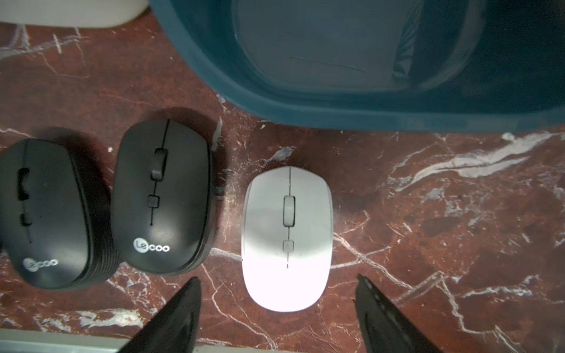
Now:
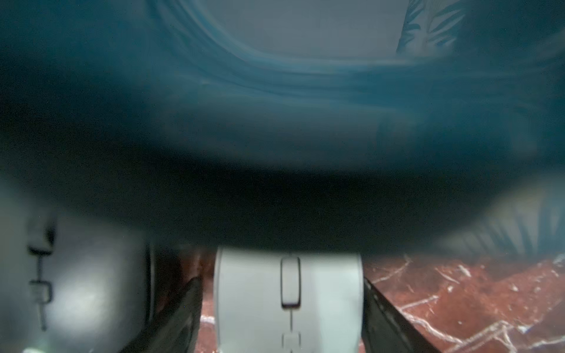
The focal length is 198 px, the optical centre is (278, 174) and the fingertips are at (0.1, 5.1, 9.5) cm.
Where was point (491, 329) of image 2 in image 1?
[432, 277]
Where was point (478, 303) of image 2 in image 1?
[419, 254]
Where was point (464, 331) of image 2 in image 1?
[412, 278]
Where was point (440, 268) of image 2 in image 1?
[390, 224]
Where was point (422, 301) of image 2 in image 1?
[380, 250]
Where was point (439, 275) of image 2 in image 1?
[390, 230]
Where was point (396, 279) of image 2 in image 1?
[360, 231]
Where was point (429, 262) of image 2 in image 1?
[382, 219]
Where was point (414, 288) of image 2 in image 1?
[373, 239]
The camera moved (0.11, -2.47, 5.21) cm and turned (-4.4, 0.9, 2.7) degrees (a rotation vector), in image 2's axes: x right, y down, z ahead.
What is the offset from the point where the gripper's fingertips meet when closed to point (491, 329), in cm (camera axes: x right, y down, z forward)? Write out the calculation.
Same point in image 1: (432, 277)
Lens distortion: small
Without the rotation = (432, 277) rotated by (4.4, -0.9, -2.7) degrees = (426, 250)
Disparity in y = 250 - 329 = -79 px
Pixels from centre = 250 - 174 = 76 px
Depth = (focal length * move down - pixels from centre * move ahead) / disparity = (198 * (-2.47) - 76 * 5.21) / (-79) = (-489.06 - 395.96) / (-79) = -885.02 / (-79) = 11.2 cm
Right of the camera: about 12.1 cm
Down from the camera: about 8.2 cm
From the fingertips = (right, down, depth) - fingertips = (12.1, 8.2, 11.2) - (0.1, 5.1, 9.5) = (12.0, 3.1, 1.7) cm
Between the fingers? no
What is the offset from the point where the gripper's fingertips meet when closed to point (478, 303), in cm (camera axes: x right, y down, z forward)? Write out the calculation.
Same point in image 1: (419, 254)
Lens distortion: small
Without the rotation = (419, 254) rotated by (4.4, -0.9, -2.7) degrees = (414, 230)
Disparity in y = 230 - 303 = -73 px
Pixels from centre = 230 - 174 = 56 px
Depth = (focal length * move down - pixels from centre * move ahead) / disparity = (198 * (-2.47) - 56 * 5.21) / (-73) = (-489.06 - 291.76) / (-73) = -780.82 / (-73) = 10.7 cm
Right of the camera: about 10.8 cm
Down from the camera: about 6.5 cm
From the fingertips = (right, down, depth) - fingertips = (10.8, 6.5, 10.7) - (0.1, 5.1, 9.5) = (10.7, 1.4, 1.2) cm
Between the fingers? no
